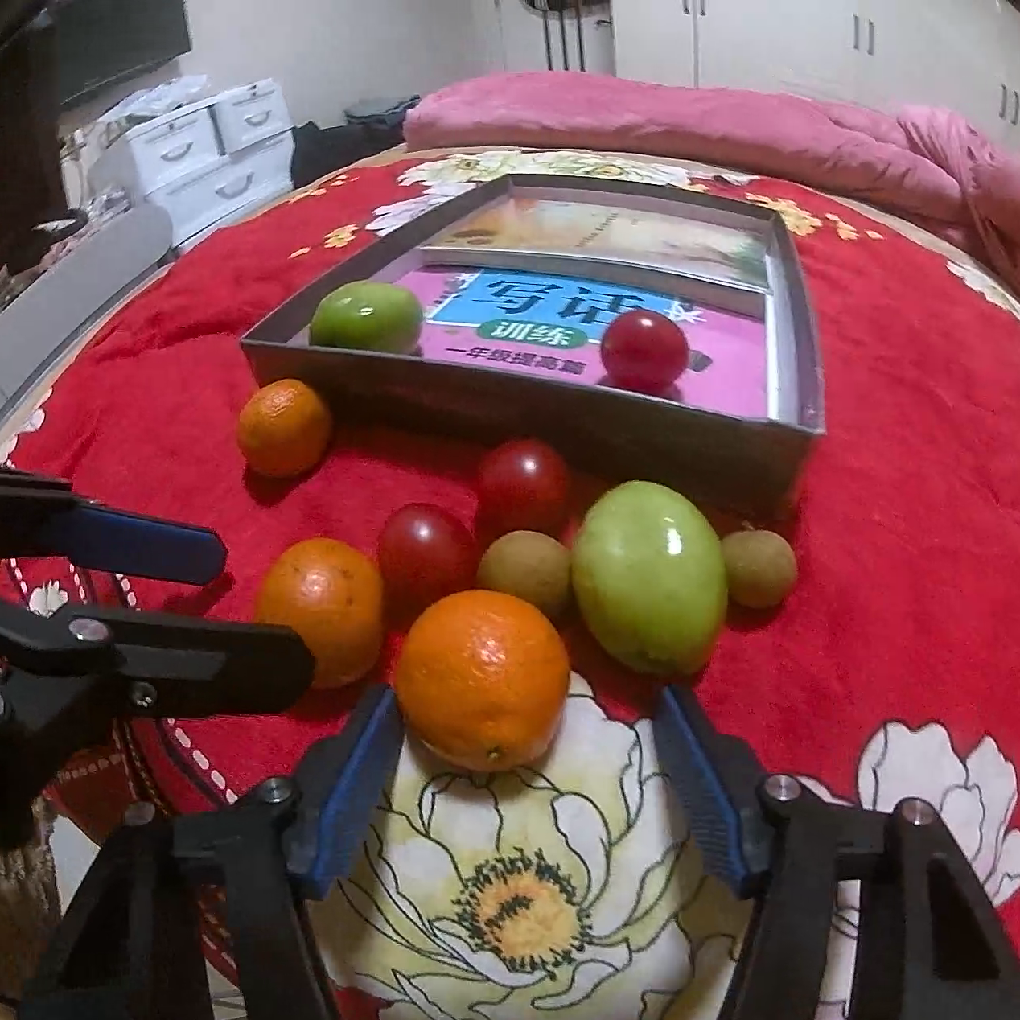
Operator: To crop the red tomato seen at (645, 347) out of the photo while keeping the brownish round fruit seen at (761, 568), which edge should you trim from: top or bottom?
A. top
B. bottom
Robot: A. top
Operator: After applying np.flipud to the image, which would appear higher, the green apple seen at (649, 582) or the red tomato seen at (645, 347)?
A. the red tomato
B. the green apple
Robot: B. the green apple
